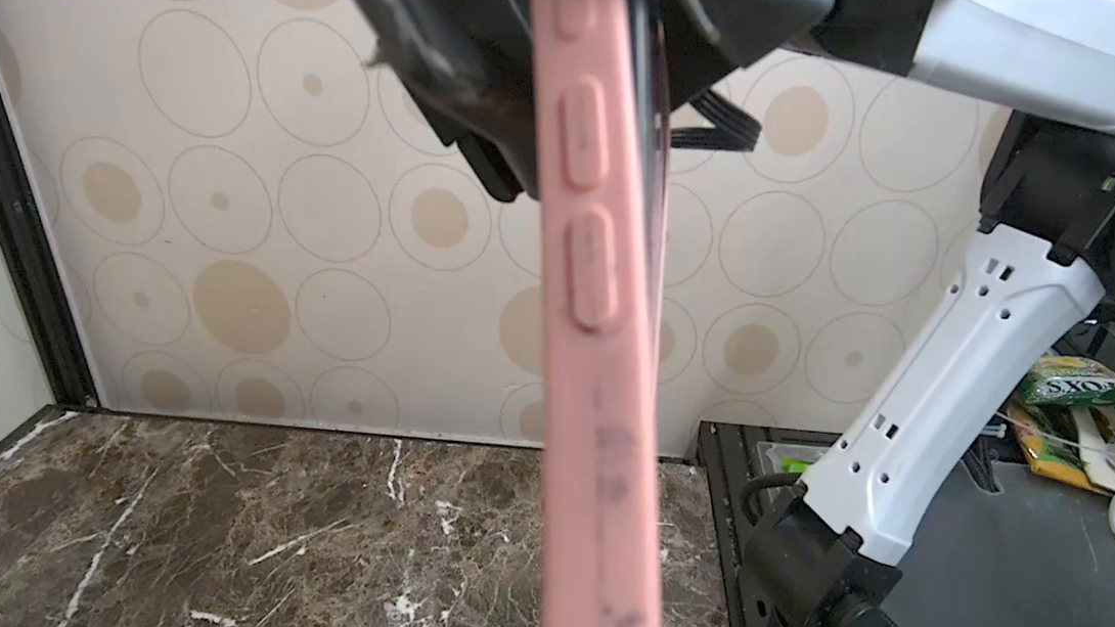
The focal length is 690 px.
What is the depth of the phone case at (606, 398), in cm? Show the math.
Physical size ≈ 1.1 cm
Opposite edges: (544, 400), (655, 398)
Size in the image = √((655 - 544)² + (400 - 398)²) = 111 px
Depth = focal length · physical size / size in the image = 690 · 1.1 / 111 = 6.8 cm
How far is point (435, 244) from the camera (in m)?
0.71
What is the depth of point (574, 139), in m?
0.07
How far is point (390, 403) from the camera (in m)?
0.80
